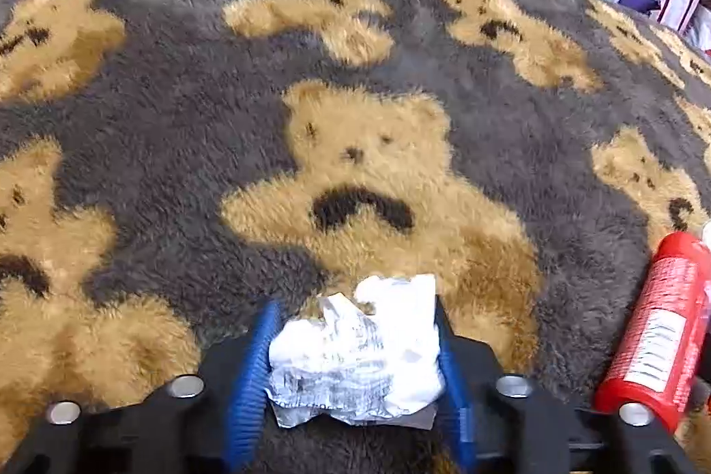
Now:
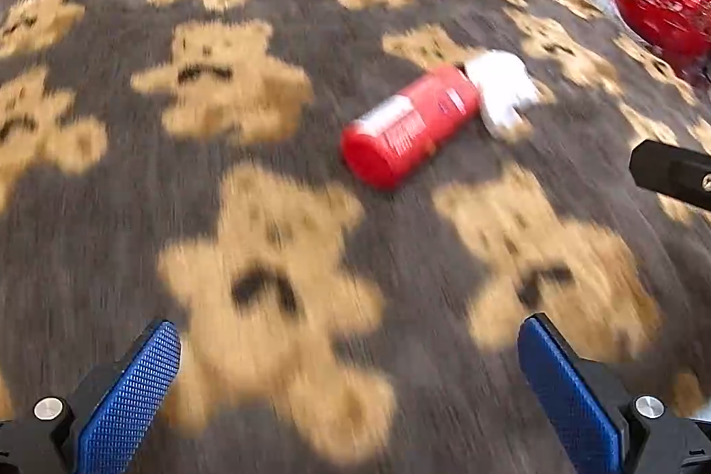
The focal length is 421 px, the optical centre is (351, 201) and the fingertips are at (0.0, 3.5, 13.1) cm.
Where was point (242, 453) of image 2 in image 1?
out of view
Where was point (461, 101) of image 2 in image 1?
out of view
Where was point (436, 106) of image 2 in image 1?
[698, 311]
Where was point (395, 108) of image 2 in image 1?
[672, 335]
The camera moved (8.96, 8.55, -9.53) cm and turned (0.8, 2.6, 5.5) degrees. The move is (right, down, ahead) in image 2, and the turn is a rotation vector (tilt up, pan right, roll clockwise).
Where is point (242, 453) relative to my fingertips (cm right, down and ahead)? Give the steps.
In image 1: out of view, so can't triangulate
Depth ≈ 12.5 cm
Right of the camera ≈ -3.8 cm
Down from the camera ≈ 8.9 cm
From the fingertips = (right, down, depth) - fingertips = (-3.8, 8.9, 12.5) - (0.0, 3.5, 13.1) = (-3.8, 5.4, -0.6) cm
Would the fingertips close on that exact spot? no
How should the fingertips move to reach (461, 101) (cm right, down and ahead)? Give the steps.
In image 1: out of view, so can't triangulate
Depth ≈ 22.7 cm
Right of the camera ≈ 6.2 cm
Down from the camera ≈ -5.7 cm
From the fingertips = (right, down, depth) - fingertips = (6.2, -5.7, 22.7) - (0.0, 3.5, 13.1) = (6.2, -9.2, 9.6) cm
Would the fingertips close on that exact spot? no
